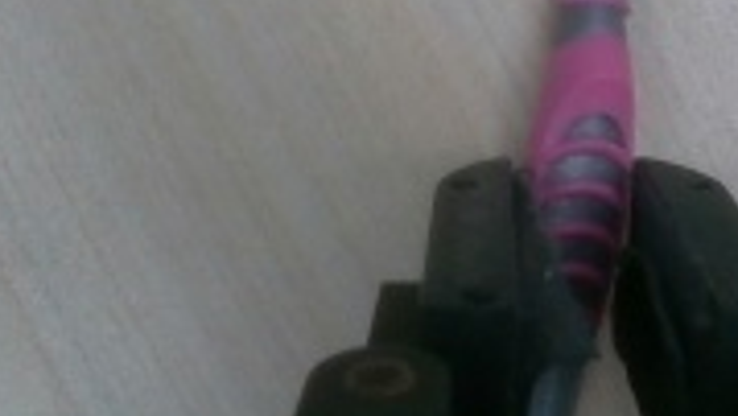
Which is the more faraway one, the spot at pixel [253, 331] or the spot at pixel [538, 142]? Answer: the spot at pixel [253, 331]
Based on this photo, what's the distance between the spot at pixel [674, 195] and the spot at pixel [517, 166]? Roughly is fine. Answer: 2 cm
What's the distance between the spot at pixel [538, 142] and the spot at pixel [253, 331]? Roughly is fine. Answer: 5 cm
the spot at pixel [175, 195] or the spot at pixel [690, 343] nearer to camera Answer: the spot at pixel [690, 343]
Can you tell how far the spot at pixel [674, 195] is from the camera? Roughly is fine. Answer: 8 cm
